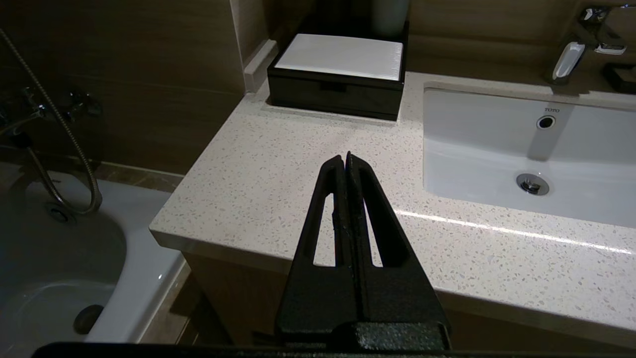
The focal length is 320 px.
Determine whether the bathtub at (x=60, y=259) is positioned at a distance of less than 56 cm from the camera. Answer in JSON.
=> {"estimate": false}
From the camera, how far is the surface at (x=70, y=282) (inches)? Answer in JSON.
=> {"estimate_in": 38.6}
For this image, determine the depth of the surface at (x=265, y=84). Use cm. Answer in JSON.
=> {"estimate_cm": 60.3}
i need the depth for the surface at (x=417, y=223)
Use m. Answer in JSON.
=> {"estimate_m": 0.389}
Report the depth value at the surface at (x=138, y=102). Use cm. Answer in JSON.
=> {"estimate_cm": 65.7}
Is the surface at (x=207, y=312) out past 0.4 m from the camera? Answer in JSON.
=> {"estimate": true}
